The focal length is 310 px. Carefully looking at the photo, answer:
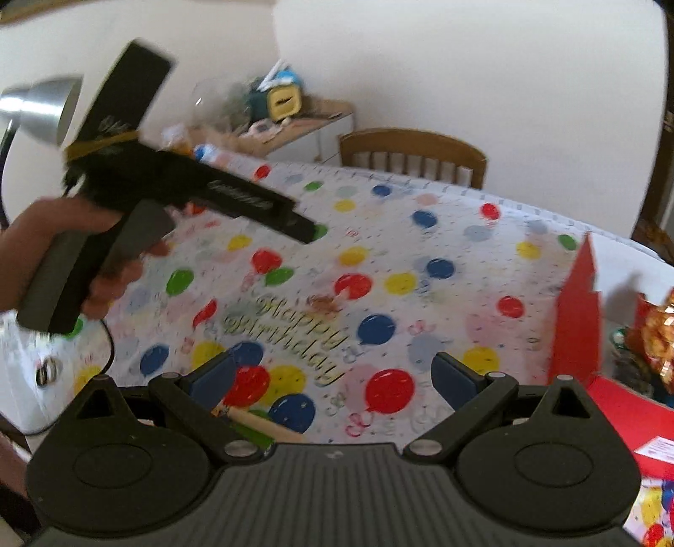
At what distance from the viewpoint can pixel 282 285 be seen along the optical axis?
388 mm

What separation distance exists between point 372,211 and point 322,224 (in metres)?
0.090

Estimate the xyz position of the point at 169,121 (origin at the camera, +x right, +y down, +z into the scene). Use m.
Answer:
(-0.522, -0.507, 0.809)

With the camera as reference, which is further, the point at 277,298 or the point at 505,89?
the point at 505,89

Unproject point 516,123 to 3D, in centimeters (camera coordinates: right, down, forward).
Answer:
(67.6, -58.3, 91.4)

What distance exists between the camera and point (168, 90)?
761mm

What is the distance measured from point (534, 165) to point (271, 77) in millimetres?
1083

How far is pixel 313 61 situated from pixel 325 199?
944 millimetres

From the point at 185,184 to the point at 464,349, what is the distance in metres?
0.284

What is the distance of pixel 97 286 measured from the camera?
0.500 feet

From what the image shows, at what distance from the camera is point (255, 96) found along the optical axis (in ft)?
3.146

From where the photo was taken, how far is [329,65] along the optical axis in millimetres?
1089

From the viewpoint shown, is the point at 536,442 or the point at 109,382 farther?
the point at 109,382

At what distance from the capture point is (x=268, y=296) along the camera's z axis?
0.377 m

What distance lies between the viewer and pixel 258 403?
270mm

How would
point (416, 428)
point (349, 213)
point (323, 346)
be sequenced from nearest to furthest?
point (416, 428), point (323, 346), point (349, 213)

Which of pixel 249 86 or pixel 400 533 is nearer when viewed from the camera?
pixel 400 533

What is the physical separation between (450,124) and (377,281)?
0.977 metres

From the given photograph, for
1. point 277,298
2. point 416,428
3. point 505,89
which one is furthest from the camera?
point 505,89

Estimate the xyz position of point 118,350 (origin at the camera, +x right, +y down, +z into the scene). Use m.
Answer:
(-0.269, 0.087, 0.321)

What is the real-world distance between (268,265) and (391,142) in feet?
2.118

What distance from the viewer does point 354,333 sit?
0.327 metres

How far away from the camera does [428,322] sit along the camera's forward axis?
32.8cm
